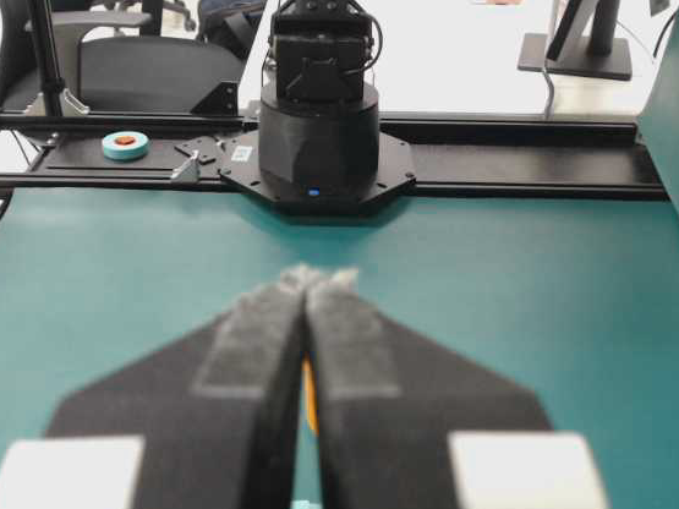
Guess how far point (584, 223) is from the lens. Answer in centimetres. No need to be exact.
83 centimetres.
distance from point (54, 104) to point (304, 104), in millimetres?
383 millimetres.
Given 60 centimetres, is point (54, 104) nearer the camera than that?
No.
